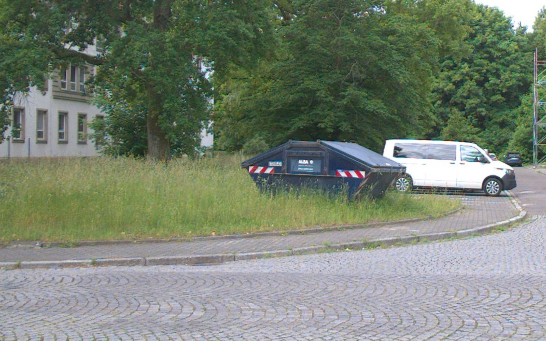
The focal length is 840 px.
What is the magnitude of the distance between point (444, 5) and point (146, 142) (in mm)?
24591

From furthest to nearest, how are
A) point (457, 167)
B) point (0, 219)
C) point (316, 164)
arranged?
point (457, 167) → point (316, 164) → point (0, 219)

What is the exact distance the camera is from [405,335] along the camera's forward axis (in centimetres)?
681

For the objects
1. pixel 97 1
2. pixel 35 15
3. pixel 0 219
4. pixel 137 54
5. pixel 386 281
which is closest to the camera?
pixel 386 281

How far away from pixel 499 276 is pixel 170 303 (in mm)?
4008

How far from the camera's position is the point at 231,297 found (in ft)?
29.0

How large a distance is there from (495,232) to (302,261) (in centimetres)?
645

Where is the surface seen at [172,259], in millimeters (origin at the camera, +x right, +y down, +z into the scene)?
(-1532, 1307, 13195)

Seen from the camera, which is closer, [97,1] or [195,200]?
[195,200]

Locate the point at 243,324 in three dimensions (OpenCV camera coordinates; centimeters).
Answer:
(-24, 126, 732)

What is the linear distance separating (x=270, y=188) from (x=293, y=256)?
375 cm

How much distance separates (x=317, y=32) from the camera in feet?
156

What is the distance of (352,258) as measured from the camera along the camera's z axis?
1233 cm

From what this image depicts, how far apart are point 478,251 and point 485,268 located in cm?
222

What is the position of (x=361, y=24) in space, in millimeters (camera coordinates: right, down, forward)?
(5270, -8350, 49625)

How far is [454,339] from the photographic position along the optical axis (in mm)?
6656

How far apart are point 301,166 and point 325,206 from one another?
1807 mm

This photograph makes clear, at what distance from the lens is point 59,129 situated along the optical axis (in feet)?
203

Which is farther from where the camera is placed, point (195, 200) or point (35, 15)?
point (35, 15)

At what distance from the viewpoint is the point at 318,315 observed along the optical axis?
25.1 feet

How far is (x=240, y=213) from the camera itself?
16515 mm

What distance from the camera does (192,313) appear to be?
8.00 metres

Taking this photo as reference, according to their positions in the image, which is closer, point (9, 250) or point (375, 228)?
point (9, 250)
